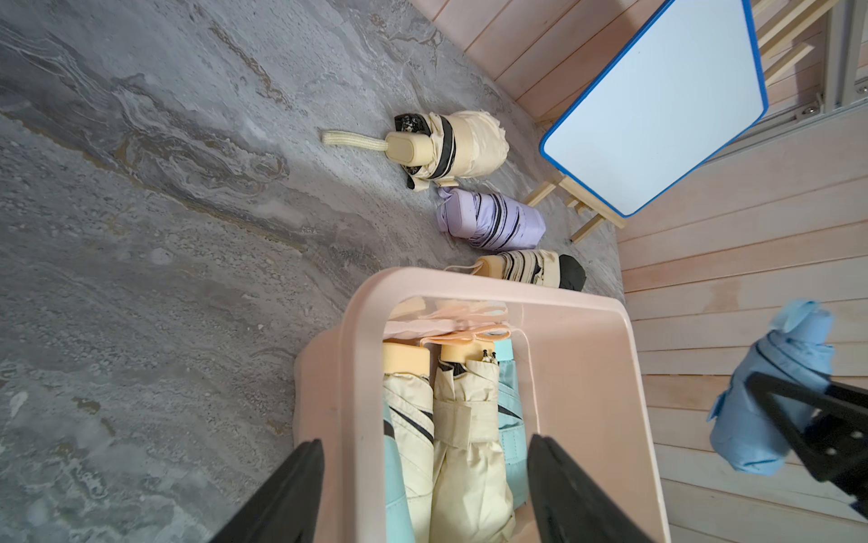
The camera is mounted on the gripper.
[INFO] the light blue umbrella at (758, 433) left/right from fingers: 301 millimetres right
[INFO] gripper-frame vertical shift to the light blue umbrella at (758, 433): 153 millimetres down
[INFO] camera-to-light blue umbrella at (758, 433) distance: 274 millimetres
